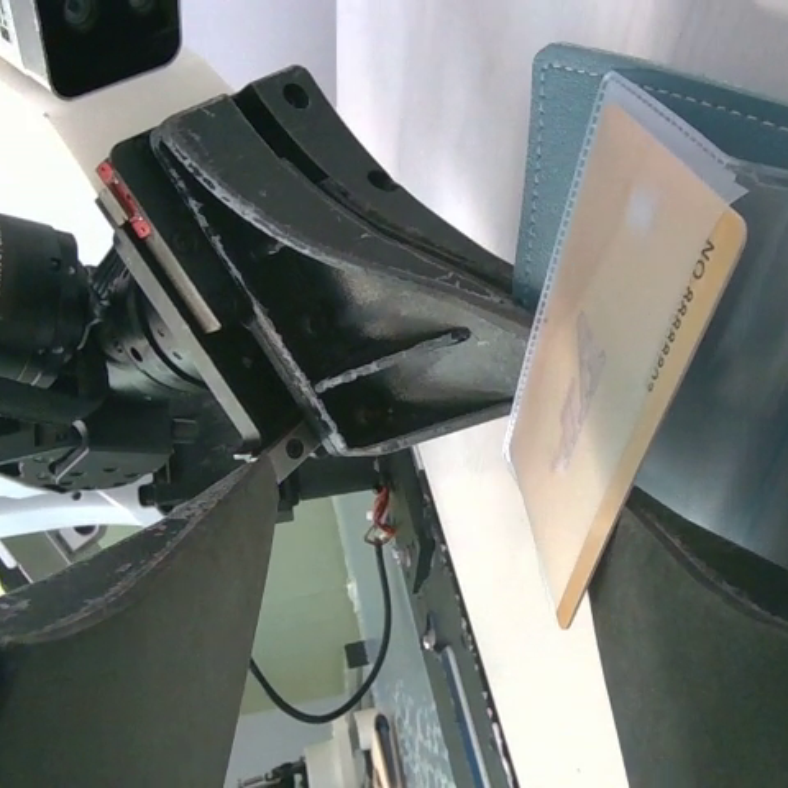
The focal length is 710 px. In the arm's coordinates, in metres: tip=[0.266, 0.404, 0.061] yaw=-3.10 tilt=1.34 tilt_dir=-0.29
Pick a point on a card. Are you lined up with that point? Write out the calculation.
Card: pixel (618, 361)
Where the gripper would land if lowered straight down: (534, 456)
Error right in the picture ≈ 0.026 m
Error up in the picture ≈ 0.038 m
Picture right, in the arm's axes = (cos(yaw), sin(yaw)) = (cos(-3.10), sin(-3.10)) = (-0.999, -0.042)
Picture up, in the arm's axes = (-sin(yaw), cos(yaw)) = (0.042, -0.999)
Move = error right × picture right + error up × picture up = 0.026 × (-0.999, -0.042) + 0.038 × (0.042, -0.999) = (-0.024, -0.039) m
Goal = tip + move = (0.266, 0.404) + (-0.024, -0.039) = (0.242, 0.365) m
Length of the move = √((-0.024)² + (-0.039)²) = 0.046 m
Lined up (within 0.02 m)? 0.046 ≥ 0.02, so no
